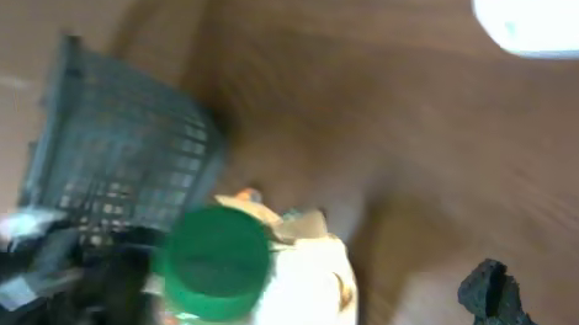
Question: Is pixel column 228, row 126 in excess of 0.46 m from the lens?
Answer: yes

Question: is pixel column 175, row 106 nearer to camera compared to pixel column 323, row 254
Answer: no

Question: Pixel column 125, row 320 vs pixel column 542, row 99: is the first one farther from the camera?
Answer: no

Question: Give the depth of pixel column 105, row 309 relative to the camera. Measure in meters.
Answer: ~0.259 m

